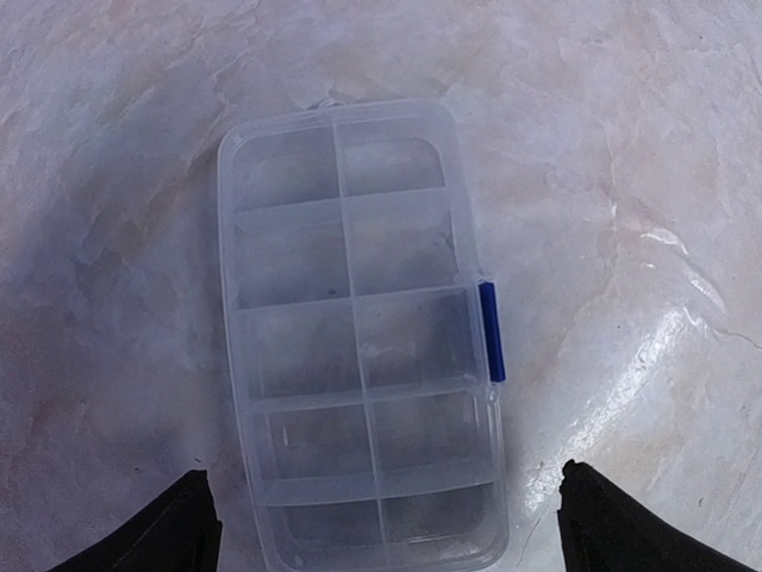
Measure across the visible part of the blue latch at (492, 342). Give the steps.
Physical size ≈ 2.8 cm
Opposite edges: (485, 281), (497, 382)
Size in pixels = √((497 − 485)² + (382 − 281)²) = 102 px
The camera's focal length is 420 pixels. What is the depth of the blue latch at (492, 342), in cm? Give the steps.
Distance = focal length × physical size / size in pixels = 420 × 2.8 / 102 = 11.5 cm
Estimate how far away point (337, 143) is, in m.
0.128
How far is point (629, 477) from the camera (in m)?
0.114
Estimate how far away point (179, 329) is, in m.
0.121
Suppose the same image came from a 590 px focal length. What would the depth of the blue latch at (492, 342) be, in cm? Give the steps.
Distance = focal length × physical size / size in pixels = 590 × 2.8 / 102 = 16.2 cm
